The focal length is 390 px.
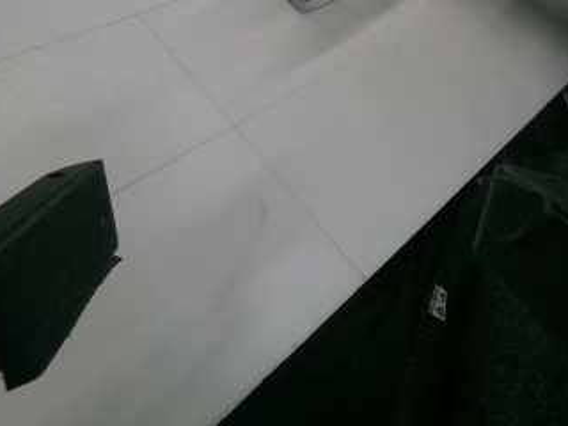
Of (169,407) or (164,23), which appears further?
(164,23)

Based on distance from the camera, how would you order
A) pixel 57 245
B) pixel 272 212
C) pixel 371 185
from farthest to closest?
pixel 371 185, pixel 272 212, pixel 57 245

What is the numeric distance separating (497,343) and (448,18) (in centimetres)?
24.5

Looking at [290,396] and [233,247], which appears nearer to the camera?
[233,247]

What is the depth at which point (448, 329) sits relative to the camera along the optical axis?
25.9 centimetres

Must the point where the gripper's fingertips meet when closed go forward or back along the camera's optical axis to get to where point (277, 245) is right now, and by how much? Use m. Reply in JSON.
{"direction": "forward", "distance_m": 0.082}

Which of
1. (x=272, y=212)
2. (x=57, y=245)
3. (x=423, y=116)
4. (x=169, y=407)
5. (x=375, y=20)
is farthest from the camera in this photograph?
(x=375, y=20)

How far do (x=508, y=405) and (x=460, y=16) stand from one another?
11.12 inches

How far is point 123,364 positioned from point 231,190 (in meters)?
0.09

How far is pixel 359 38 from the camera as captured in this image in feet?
0.88

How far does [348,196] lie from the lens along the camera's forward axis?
0.21 metres

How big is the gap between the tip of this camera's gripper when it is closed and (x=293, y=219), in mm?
91

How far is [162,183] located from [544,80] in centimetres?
30.9

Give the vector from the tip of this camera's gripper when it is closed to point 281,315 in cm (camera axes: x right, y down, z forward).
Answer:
(-0.2, 5.1, 6.9)

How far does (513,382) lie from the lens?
0.665 feet

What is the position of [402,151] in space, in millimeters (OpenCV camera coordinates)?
(72, -37, 238)

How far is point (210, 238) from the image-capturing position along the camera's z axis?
181 millimetres

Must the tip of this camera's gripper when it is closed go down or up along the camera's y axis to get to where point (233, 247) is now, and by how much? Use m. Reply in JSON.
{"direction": "down", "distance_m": 0.021}

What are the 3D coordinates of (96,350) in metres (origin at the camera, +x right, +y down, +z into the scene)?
(-0.074, 0.054, 0.149)

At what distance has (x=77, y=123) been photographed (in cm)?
18.5

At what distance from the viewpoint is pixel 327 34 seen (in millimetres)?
261

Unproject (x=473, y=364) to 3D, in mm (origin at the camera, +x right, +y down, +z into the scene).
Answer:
(109, 88, 225)

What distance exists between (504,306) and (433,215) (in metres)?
0.06

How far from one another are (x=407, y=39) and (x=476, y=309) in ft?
0.63

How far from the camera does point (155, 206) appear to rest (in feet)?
0.59

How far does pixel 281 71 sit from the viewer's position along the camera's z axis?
0.24 metres

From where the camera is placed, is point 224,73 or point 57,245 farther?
point 224,73
